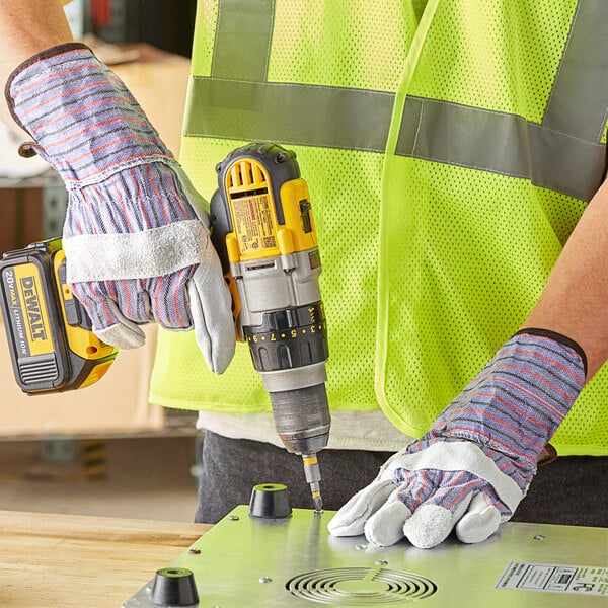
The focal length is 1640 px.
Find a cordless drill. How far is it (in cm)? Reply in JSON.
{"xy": [278, 289], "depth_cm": 112.9}
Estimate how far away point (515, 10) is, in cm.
124.7
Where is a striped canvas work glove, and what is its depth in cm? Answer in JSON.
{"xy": [122, 207], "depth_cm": 112.8}
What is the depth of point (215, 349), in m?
1.149
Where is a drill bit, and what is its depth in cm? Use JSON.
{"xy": [313, 479], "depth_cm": 117.1}
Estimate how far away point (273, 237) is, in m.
1.125
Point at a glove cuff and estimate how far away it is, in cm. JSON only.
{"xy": [82, 116], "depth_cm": 113.2}
